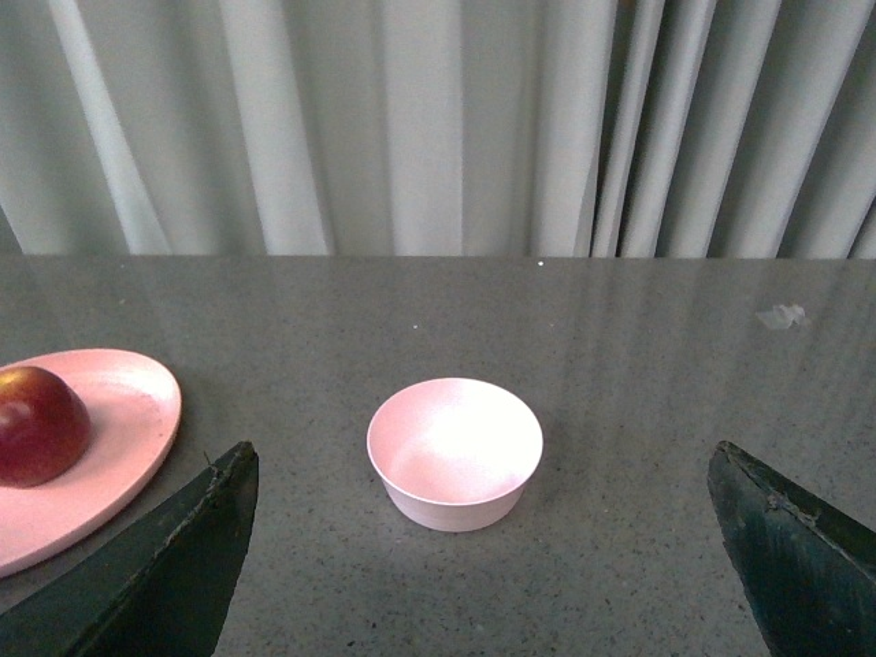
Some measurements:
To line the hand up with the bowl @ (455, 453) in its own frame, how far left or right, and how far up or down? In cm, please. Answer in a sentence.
The sideways and vertical offset from the gripper's axis to the bowl @ (455, 453) is 0.4 cm to the right and 22.2 cm down.
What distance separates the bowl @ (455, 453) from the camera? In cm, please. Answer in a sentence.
The distance between the lens and the bowl is 42.3 cm.
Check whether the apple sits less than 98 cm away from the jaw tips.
yep
